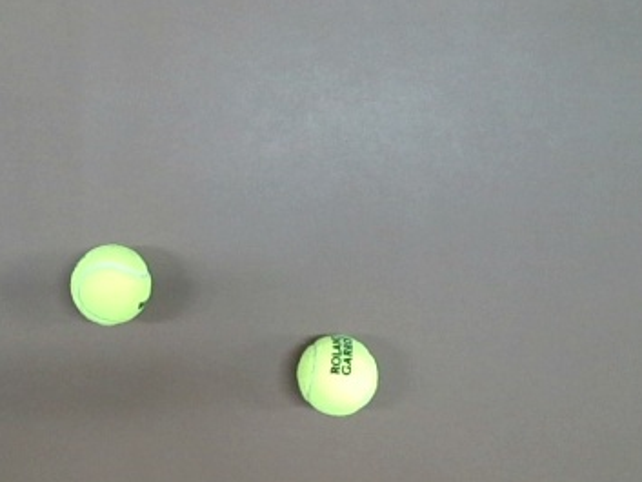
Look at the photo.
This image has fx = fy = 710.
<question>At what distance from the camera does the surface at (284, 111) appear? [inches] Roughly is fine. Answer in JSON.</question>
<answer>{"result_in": 24}</answer>
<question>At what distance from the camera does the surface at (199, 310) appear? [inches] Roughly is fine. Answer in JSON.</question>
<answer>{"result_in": 25}</answer>
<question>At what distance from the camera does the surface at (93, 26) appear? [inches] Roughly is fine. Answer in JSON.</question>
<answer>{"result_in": 23}</answer>
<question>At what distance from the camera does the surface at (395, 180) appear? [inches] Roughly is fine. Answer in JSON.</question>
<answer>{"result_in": 25}</answer>
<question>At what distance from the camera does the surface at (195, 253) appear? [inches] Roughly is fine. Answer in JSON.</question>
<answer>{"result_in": 25}</answer>
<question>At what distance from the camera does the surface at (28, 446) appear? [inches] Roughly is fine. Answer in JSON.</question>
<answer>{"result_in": 24}</answer>
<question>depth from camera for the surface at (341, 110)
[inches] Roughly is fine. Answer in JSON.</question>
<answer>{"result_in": 25}</answer>
